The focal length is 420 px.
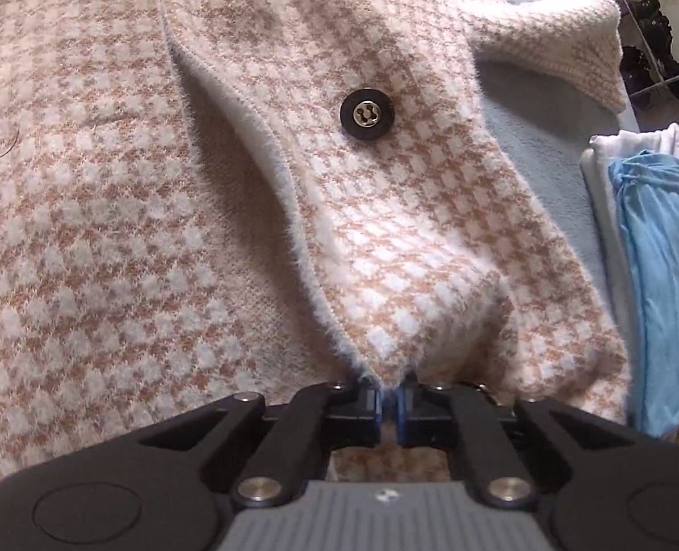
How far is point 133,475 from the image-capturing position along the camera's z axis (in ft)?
0.198

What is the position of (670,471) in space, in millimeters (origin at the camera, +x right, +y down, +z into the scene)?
(55, 34, 50)

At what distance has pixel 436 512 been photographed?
54mm

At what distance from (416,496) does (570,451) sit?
0.030 metres

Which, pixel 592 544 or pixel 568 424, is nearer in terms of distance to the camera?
pixel 592 544

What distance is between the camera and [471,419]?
0.273 ft

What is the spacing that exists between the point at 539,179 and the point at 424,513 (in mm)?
346

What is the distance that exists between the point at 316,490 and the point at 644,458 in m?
0.057

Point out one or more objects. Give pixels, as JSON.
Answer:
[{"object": "folded blue garment", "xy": [666, 276]}, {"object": "houndstooth jacket", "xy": [155, 231]}]

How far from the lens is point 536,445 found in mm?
74

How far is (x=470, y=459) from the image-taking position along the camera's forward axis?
2.64 inches

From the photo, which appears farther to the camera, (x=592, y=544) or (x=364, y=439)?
(x=364, y=439)

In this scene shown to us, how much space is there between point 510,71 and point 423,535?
1.367 ft

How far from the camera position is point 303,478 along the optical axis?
6.7 centimetres

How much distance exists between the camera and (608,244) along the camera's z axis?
39.4cm

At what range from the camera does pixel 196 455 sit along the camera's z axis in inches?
2.69

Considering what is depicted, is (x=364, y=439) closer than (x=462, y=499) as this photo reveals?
No

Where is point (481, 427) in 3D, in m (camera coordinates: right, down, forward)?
(0.028, 0.031, 0.079)
